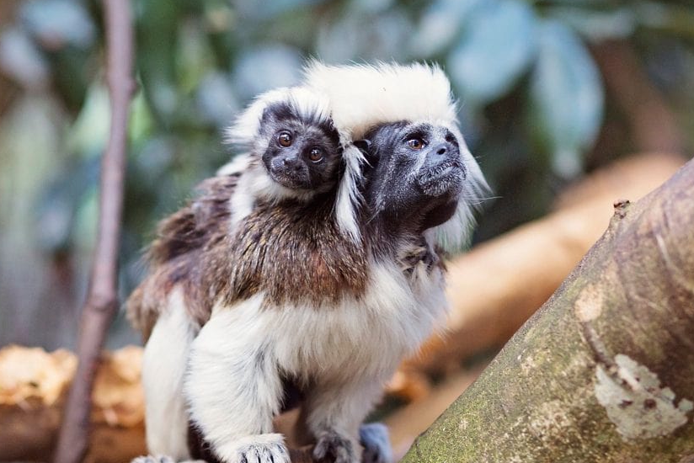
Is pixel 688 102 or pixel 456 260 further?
pixel 688 102

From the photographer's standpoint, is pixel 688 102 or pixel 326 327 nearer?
pixel 326 327

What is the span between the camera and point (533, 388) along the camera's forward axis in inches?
48.5

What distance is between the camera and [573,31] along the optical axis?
3.50 metres

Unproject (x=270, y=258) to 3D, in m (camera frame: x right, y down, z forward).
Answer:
(-0.16, 0.05, 1.76)

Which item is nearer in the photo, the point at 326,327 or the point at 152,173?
the point at 326,327

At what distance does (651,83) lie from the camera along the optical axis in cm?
466

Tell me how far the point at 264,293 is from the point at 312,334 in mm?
130

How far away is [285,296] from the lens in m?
1.73

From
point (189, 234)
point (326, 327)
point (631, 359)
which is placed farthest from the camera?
point (189, 234)

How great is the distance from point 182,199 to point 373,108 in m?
1.09

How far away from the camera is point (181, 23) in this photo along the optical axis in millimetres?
3439

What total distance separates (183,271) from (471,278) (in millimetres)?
1333

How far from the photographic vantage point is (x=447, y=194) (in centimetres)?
181

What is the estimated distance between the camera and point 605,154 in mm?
4654

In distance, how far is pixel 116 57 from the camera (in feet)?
8.54

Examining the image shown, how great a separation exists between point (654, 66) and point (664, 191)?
13.1 ft

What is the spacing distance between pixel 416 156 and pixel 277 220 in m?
0.32

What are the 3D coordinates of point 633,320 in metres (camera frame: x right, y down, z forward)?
(0.37, 0.11, 1.11)

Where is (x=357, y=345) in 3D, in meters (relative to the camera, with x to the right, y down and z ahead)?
(0.02, 0.24, 1.79)

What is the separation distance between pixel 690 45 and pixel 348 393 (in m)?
3.30

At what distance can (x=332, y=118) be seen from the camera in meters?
1.84

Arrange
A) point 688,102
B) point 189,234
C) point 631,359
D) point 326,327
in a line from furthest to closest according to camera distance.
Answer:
1. point 688,102
2. point 189,234
3. point 326,327
4. point 631,359
